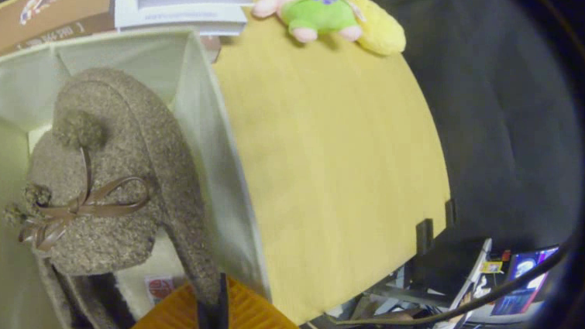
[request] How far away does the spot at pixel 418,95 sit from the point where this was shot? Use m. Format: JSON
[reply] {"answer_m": 0.630}
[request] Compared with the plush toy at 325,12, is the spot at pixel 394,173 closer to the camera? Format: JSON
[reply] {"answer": false}
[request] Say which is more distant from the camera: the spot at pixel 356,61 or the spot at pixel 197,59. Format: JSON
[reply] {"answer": "spot at pixel 356,61"}
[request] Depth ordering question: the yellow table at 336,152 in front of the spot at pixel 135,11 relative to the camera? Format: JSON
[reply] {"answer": false}
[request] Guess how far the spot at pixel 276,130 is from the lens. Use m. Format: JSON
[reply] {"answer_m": 0.358}
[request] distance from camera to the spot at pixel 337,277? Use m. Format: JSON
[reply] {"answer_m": 0.353}
